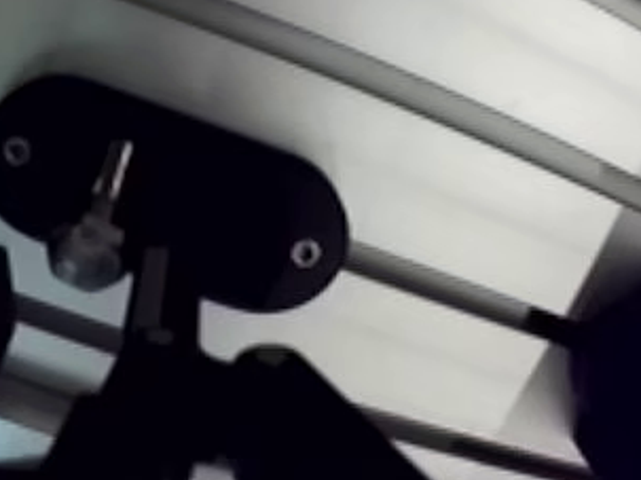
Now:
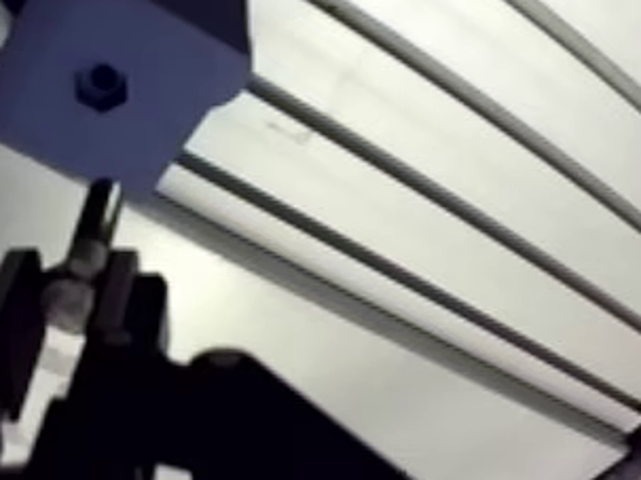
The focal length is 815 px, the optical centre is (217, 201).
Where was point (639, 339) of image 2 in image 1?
out of view
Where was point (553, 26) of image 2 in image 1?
out of view
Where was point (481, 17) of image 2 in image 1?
out of view
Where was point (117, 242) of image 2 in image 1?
out of view
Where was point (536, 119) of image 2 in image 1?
out of view
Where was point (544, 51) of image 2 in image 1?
out of view
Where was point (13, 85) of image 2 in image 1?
out of view
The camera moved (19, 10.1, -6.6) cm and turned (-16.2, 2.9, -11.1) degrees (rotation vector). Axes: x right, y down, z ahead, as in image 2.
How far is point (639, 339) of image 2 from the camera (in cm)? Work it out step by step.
Same point in image 1: out of view, so can't triangulate
Depth by eye ≈ 44.0 cm
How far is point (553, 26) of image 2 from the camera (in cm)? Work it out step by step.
Same point in image 1: out of view, so can't triangulate
Depth by eye ≈ 34.0 cm
